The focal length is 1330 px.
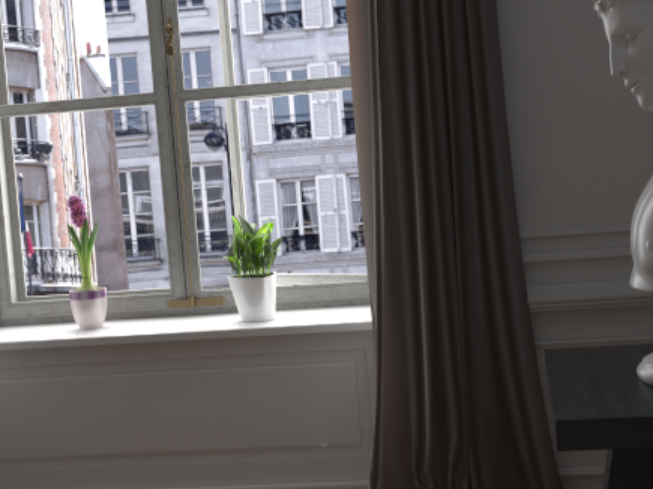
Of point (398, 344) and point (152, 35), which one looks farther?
point (152, 35)

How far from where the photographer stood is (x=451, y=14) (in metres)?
3.77

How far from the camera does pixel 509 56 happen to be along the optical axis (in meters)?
3.91

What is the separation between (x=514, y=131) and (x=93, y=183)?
418 centimetres

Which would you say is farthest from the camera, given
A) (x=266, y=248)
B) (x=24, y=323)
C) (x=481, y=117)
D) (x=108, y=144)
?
(x=108, y=144)

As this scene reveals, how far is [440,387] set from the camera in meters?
3.91

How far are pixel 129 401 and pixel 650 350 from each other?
2006mm

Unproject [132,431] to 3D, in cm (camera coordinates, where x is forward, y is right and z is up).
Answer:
(455, -66, -64)

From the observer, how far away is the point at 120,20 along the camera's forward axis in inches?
298

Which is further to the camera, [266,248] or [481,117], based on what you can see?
[266,248]

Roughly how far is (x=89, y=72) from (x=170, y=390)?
11.5 ft

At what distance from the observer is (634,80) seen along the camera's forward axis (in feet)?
8.99

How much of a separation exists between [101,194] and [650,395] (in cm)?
537

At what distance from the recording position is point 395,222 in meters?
3.89

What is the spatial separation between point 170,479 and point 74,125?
3533 millimetres

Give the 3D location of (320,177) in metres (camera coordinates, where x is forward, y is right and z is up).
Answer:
(7.62, -0.03, 0.39)

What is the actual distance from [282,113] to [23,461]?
3.43 meters

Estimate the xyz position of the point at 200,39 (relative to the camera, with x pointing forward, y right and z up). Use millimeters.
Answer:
(7586, -726, 1180)

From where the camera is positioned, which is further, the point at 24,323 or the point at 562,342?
the point at 24,323

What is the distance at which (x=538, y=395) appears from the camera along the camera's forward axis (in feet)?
12.9

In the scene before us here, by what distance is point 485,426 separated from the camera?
153 inches

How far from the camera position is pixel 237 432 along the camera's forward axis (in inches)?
177

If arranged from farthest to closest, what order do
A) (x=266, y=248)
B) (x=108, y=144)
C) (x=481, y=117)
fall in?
1. (x=108, y=144)
2. (x=266, y=248)
3. (x=481, y=117)
